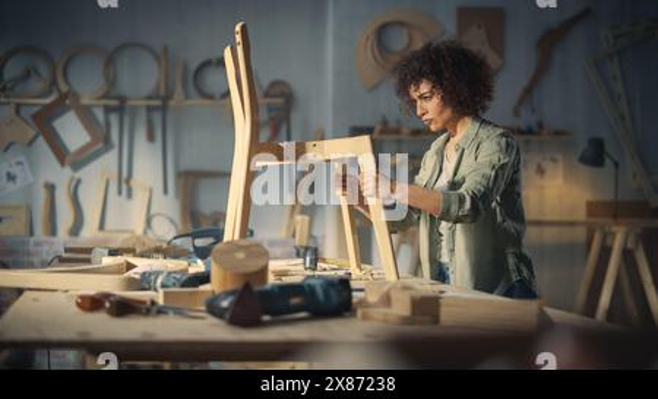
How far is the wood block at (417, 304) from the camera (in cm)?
145.9
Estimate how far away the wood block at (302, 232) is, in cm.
448.0
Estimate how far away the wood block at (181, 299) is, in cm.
160.4
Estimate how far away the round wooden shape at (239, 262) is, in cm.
163.0
